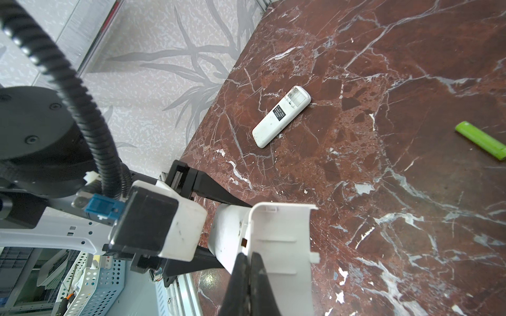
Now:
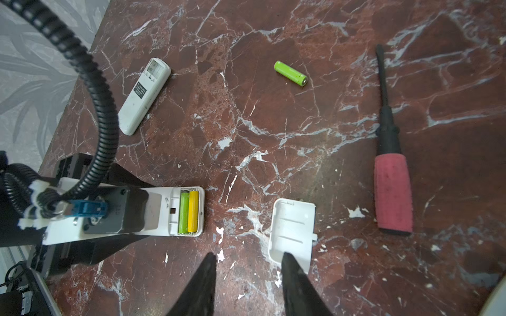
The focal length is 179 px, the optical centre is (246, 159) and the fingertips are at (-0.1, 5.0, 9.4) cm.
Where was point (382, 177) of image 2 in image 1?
out of view
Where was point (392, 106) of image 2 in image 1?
out of view
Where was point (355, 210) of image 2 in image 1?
out of view
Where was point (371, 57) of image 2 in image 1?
out of view
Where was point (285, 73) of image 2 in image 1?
[473, 138]
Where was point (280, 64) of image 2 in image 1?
[469, 126]
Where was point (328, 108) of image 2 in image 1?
out of view
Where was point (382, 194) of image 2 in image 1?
out of view
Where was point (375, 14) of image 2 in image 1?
out of view
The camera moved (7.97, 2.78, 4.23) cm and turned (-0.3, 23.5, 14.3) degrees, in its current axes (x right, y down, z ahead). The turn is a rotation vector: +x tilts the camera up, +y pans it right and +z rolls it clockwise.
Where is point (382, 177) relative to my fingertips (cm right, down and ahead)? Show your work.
Same point in image 1: out of view, so can't triangulate
Estimated depth ~ 13.7 cm
Right of the camera = (x - centre x) * depth / focal length = (382 - 246) * 13.7 / 179 = 10.4 cm
Down from the camera = (y - centre y) * depth / focal length = (177 - 159) * 13.7 / 179 = 1.4 cm
From the fingertips = (right, down, depth) - fingertips = (10.4, 1.4, 13.7) - (-0.1, 5.0, 9.4) = (10.5, -3.6, 4.3) cm
Would the fingertips close on that exact spot? no
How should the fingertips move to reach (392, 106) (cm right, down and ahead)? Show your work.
Same point in image 1: out of view, so can't triangulate
Estimated depth ~ 15.9 cm
Right of the camera ~ 13.0 cm
Down from the camera ~ -4.4 cm
From the fingertips = (right, down, depth) - fingertips = (13.0, -4.4, 15.9) - (-0.1, 5.0, 9.4) = (13.1, -9.4, 6.5) cm
Would the fingertips close on that exact spot? no
